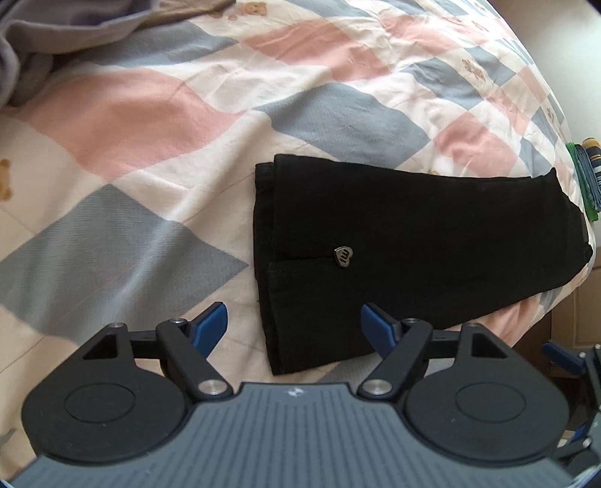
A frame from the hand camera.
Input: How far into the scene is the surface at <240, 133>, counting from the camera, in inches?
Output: 8.3 in
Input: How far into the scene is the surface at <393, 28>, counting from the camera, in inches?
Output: 14.7 in
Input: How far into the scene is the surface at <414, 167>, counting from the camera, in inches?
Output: 11.0 in
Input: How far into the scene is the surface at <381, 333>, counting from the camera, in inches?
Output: 4.0 in
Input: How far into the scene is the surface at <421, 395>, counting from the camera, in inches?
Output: 2.1 in
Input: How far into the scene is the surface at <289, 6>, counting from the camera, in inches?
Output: 11.5 in
